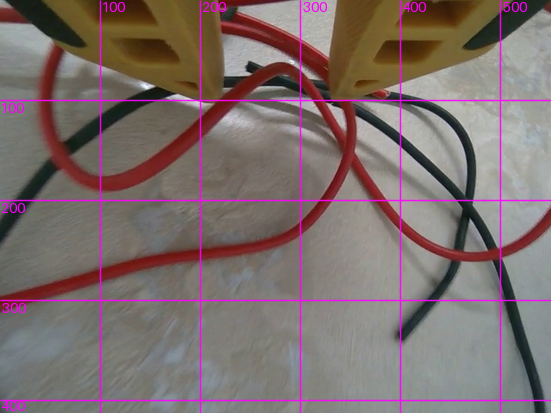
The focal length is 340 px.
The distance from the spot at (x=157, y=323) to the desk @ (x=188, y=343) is 0.9 centimetres.
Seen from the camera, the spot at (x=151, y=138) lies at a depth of 9.5 centimetres.
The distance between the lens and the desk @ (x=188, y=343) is 8.4 centimetres.
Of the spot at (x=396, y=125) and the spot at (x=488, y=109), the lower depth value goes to the spot at (x=396, y=125).
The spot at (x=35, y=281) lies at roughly 7.7 centimetres from the camera.
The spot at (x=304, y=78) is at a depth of 11.2 centimetres.
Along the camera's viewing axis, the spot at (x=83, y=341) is 7.7 centimetres out.
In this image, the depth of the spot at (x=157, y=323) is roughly 8.3 centimetres.
